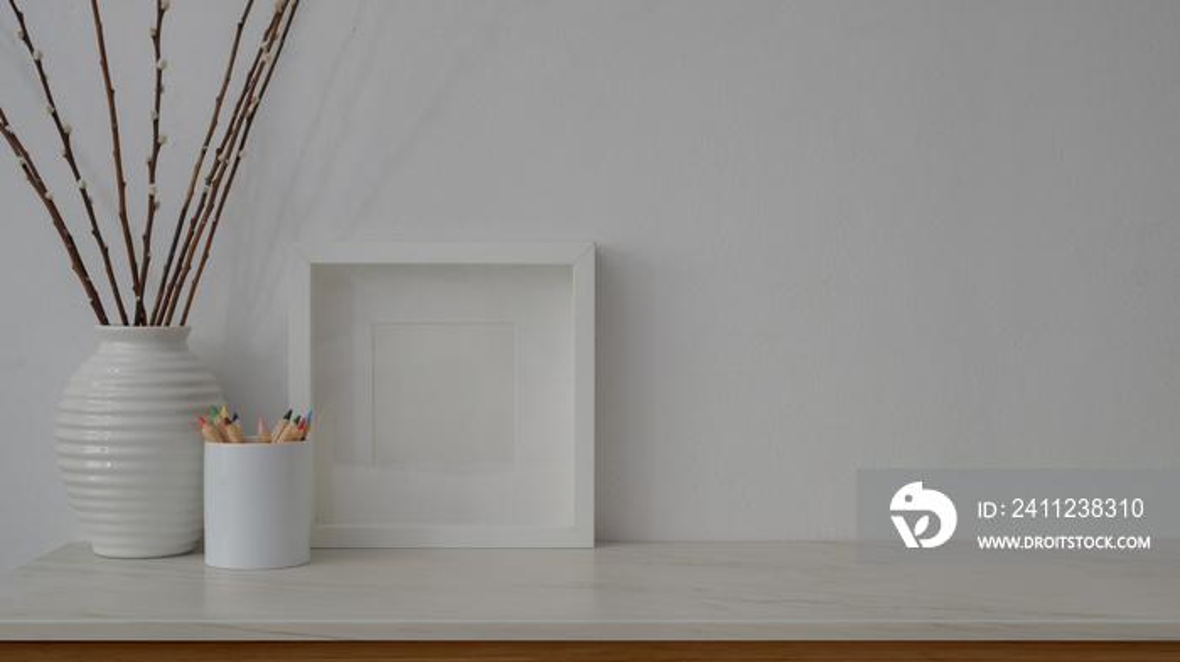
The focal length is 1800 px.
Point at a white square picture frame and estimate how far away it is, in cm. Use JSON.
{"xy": [445, 391], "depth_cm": 152.9}
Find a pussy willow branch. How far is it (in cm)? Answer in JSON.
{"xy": [214, 182], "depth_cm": 147.6}
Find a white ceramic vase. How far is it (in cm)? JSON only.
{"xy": [137, 442], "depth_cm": 142.3}
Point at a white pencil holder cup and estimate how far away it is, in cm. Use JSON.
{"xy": [258, 504], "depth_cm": 140.3}
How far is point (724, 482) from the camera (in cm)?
154.1
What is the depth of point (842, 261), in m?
1.536
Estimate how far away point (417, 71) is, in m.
1.525
